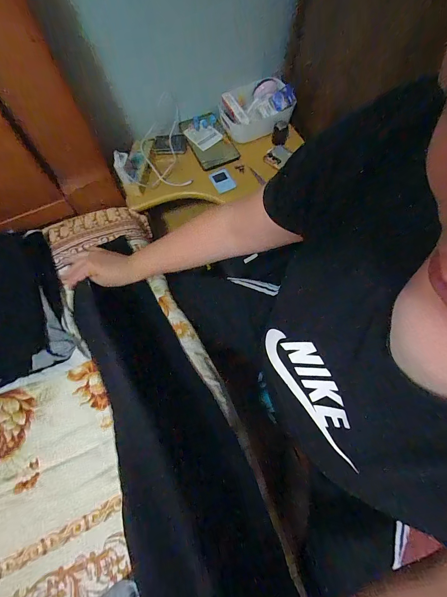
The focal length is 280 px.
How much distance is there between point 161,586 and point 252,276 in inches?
21.03

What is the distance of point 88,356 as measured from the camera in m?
0.590

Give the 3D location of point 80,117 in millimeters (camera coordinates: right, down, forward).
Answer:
(-348, -441, 691)

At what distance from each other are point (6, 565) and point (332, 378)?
0.626 m

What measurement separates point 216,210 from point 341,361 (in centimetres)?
28.9

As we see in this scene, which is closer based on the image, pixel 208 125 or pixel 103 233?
pixel 103 233

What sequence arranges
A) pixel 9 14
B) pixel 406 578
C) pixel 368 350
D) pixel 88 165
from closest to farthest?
pixel 368 350, pixel 406 578, pixel 9 14, pixel 88 165

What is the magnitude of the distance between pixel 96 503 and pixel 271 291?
0.513 meters

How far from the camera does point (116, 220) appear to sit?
0.719 m

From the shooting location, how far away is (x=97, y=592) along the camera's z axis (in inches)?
17.79

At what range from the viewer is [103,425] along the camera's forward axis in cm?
55.0

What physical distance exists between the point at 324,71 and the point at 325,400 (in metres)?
0.875

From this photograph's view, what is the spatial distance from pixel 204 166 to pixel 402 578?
2.931 ft

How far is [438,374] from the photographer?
0.210 meters

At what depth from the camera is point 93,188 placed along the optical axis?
0.699 metres

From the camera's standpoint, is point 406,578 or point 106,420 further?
point 106,420

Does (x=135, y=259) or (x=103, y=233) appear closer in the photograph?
(x=135, y=259)

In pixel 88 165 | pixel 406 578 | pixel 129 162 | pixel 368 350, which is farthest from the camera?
pixel 129 162

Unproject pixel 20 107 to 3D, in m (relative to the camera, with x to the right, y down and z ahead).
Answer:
(-0.394, -0.371, 0.550)

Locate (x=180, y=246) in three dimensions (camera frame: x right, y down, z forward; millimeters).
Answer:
(-71, -88, 476)

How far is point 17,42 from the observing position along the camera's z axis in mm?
502

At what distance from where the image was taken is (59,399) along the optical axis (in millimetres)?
573

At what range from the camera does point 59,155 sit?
0.664 m
